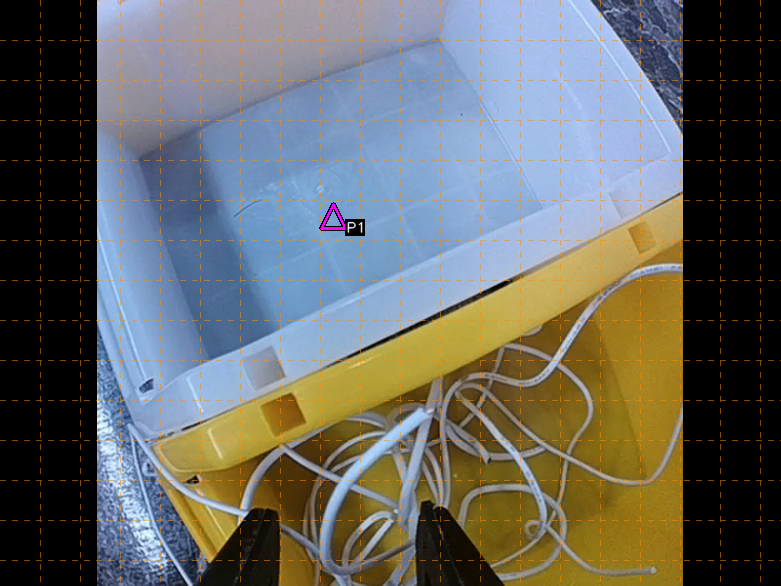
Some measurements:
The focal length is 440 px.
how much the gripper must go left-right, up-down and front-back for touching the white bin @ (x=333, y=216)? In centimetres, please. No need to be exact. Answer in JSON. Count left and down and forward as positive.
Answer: {"left_cm": 1, "down_cm": -5, "forward_cm": 10}
